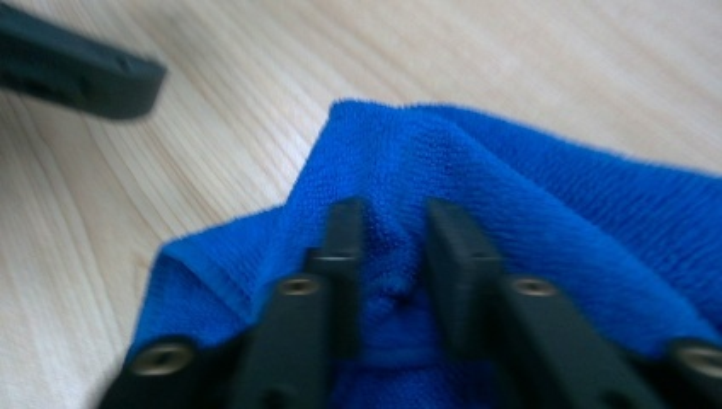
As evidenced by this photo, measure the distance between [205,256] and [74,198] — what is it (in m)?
0.093

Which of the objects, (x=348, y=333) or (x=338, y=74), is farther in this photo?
(x=338, y=74)

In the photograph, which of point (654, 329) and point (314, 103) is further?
point (314, 103)

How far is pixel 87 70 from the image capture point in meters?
0.098

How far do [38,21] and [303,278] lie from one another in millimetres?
96

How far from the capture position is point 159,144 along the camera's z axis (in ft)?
0.515

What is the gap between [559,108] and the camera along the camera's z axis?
152mm

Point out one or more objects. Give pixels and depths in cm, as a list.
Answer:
- blue cloth [530,205]: 8.7 cm

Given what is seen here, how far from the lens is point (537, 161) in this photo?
0.101 meters

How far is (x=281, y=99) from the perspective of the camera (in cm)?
16.4

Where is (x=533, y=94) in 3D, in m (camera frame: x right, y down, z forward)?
(0.073, -0.046, 0.156)

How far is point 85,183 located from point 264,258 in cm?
10.5

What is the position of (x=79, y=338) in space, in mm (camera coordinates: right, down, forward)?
(-94, 45, 122)

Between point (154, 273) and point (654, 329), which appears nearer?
point (654, 329)

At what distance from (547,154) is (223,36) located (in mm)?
162

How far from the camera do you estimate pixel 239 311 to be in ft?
0.302

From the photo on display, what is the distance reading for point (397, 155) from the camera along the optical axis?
0.322ft

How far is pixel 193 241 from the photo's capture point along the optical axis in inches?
3.86
